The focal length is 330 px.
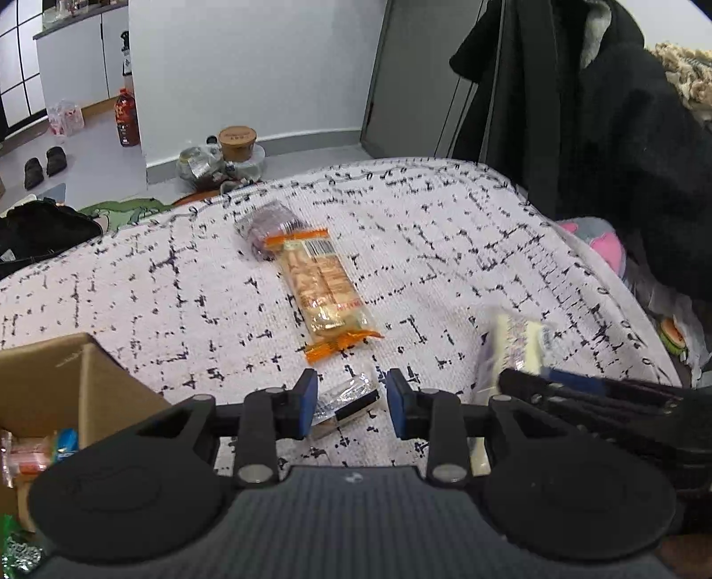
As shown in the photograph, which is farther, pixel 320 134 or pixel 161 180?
pixel 320 134

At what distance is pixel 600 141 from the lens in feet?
0.836

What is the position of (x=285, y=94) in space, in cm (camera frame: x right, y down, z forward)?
(-26.1, -78.2, 108.5)

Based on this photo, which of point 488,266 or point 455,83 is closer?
point 488,266

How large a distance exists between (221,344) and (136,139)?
1.538 m

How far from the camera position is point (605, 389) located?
148mm

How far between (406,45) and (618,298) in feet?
3.819

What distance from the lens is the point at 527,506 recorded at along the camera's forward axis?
4.5cm

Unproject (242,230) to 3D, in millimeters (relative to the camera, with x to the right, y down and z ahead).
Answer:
(-93, -56, 264)

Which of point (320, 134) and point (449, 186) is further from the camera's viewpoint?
point (320, 134)

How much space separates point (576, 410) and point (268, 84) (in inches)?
51.51

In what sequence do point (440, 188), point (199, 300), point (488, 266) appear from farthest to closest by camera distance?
1. point (440, 188)
2. point (488, 266)
3. point (199, 300)

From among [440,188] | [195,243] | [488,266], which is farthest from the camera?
[440,188]

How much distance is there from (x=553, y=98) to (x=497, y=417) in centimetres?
33.4

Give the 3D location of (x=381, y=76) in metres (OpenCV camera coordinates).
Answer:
(0.114, -0.901, 1.135)

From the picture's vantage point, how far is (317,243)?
0.245 metres

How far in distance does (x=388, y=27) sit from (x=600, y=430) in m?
1.417

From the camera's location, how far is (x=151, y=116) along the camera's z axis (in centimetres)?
89.0

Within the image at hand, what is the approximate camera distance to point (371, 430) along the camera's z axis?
0.189m

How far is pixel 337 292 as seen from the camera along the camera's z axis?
0.216 meters

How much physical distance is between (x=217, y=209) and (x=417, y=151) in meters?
1.024

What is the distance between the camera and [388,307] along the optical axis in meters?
0.244

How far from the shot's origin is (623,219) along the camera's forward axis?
0.922 feet
